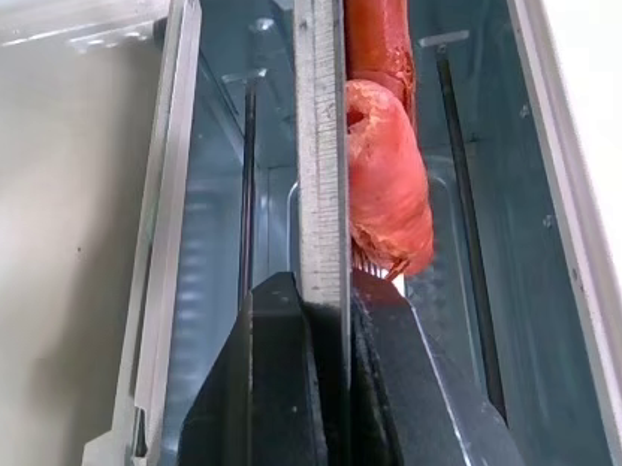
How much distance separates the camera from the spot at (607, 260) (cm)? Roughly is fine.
19cm
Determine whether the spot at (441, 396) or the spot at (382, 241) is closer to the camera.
the spot at (441, 396)
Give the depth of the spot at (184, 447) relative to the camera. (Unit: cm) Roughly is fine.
6cm
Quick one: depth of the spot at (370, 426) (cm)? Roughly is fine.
6cm
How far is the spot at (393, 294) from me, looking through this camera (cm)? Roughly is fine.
8cm
